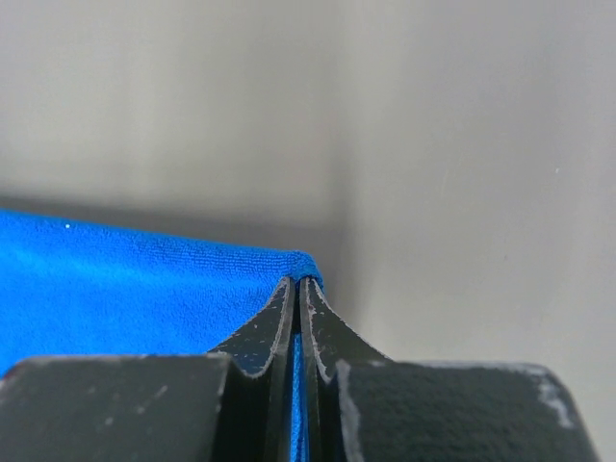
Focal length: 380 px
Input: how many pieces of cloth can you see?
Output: there's just one piece of cloth.
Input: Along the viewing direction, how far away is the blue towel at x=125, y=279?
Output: 6.6 in
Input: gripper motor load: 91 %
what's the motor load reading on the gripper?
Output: 91 %
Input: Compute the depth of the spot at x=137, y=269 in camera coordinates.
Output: 6.5 in
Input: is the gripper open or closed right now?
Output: closed, or very nearly
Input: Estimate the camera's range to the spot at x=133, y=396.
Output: 1.2 in
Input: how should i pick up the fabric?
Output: pinch it gently by an edge or corner
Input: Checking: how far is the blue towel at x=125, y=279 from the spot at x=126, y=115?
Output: 3.2 in
